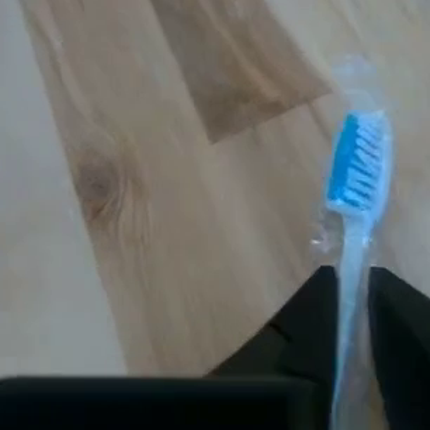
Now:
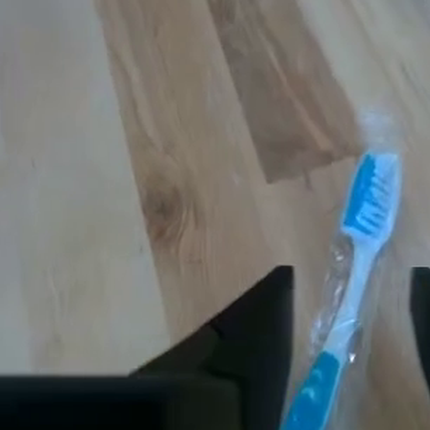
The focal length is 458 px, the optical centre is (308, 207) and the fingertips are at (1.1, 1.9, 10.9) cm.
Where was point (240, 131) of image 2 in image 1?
[177, 89]
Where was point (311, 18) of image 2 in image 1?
out of view
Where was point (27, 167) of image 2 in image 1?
out of view
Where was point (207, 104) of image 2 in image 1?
[138, 65]
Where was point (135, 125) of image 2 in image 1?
[61, 96]
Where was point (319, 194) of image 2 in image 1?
[270, 149]
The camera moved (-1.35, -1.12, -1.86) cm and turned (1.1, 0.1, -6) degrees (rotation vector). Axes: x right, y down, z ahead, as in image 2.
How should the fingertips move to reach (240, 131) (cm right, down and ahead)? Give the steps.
Match in image 1: (177, 89)
Lens distortion: small
With the camera's turn undone = (177, 89) rotated by (-1.1, -0.1, 6) degrees = (189, 85)
Shift in x = 189 − 240 = -51 px
Pixels from centre = 189 − 308 = -119 px
Depth = (focal length × move right − pixels from centre × move ahead) / shift = (458 × (-1.35) − (-119) × (-1.86)) / (-51) = (-618.3 − 221.34) / (-51) = -839.64 / (-51) = 16.5 cm
Right of the camera = (x − centre x) × depth / focal length = (240 − 308) × 16.5 / 458 = -2.4 cm
Down from the camera = (y − centre y) × depth / focal length = (131 − 207) × 16.5 / 458 = -2.7 cm
From the fingertips = (right, down, depth) − fingertips = (-2.4, -2.7, 16.5) − (1.1, 1.9, 10.9) = (-3.5, -4.6, 5.6) cm
Between the fingers? no
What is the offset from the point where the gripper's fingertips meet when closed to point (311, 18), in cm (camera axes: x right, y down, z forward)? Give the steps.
Match in image 1: out of view, so can't triangulate
Estimated depth ≈ 17.7 cm
Right of the camera = (x − centre x) × depth / focal length = (311 − 308) × 17.7 / 458 = 0.1 cm
Down from the camera = (y − centre y) × depth / focal length = (18 − 207) × 17.7 / 458 = -7.3 cm
From the fingertips = (right, down, depth) − fingertips = (0.1, -7.3, 17.7) − (1.1, 1.9, 10.9) = (-1.0, -9.2, 6.8) cm
Between the fingers? no
